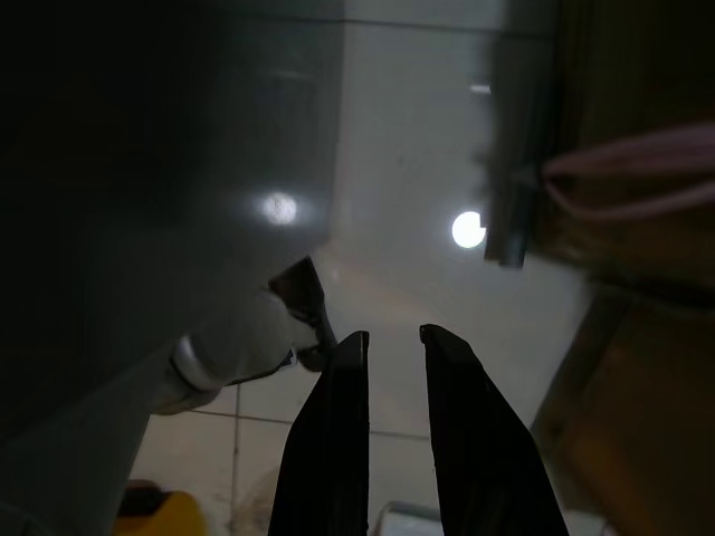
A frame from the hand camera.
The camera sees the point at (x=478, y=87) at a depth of 59 centimetres.
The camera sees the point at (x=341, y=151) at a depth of 62 centimetres.
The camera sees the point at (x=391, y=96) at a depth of 61 centimetres.
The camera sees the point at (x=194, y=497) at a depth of 71 centimetres.
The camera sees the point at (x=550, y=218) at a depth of 49 centimetres.
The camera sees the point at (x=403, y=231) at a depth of 62 centimetres.
